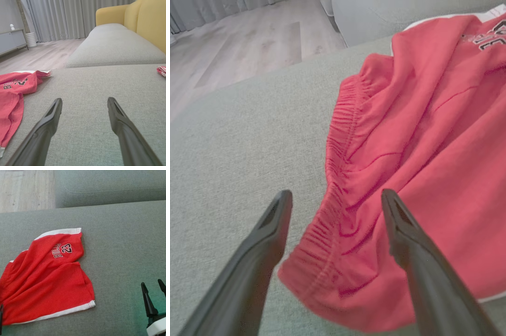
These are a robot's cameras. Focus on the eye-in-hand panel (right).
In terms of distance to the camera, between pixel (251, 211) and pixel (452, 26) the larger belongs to pixel (452, 26).
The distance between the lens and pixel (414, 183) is 0.14 m.
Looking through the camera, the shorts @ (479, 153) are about 0.14 m away.
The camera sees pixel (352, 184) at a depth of 0.15 m.
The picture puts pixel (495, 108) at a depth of 0.15 m.
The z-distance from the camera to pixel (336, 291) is 0.11 m.
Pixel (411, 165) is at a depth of 0.15 m.
